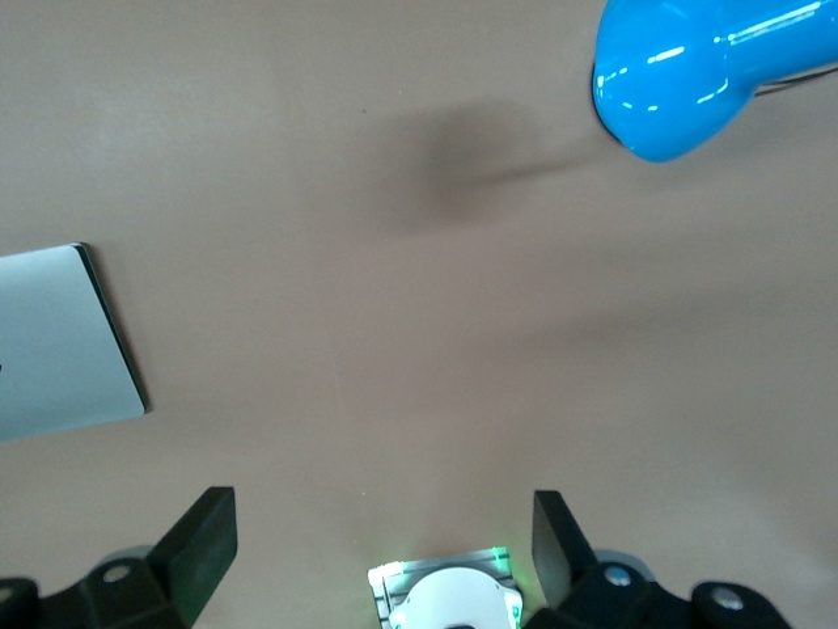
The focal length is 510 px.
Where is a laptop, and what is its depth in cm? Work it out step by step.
Position in the image: (66, 370)
Edge pixels: (40, 250), (73, 427)
Apparent span = sqrt((73 - 40)^2 + (427 - 250)^2) = 180 px
Physical span: about 21.3 cm
Distance from the camera = focal length * physical span / apparent span = 510 * 21.3 / 180 = 60.4 cm
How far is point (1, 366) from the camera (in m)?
0.580
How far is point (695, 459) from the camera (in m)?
0.669
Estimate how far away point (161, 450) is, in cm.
62.8
